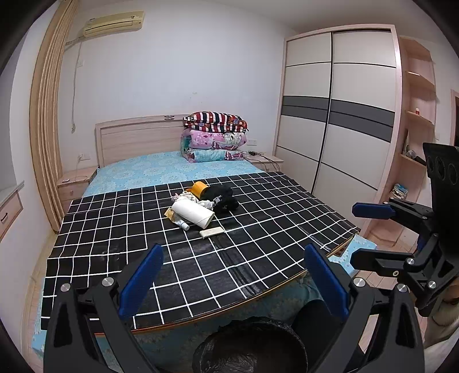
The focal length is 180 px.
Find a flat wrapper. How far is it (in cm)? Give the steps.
Pixel: (211, 231)
Edges: (199, 235), (224, 228)
Size in the image = √((224 - 199)² + (235 - 228)²) = 26 px
Real size ≈ 6.4 cm
Depth = focal length × real size / size in the image = 180 × 6.4 / 26 = 44.3 cm
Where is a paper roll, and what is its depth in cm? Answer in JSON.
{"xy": [195, 211], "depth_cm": 42.3}
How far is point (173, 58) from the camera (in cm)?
149.1
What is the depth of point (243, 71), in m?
1.90
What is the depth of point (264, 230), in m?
0.45
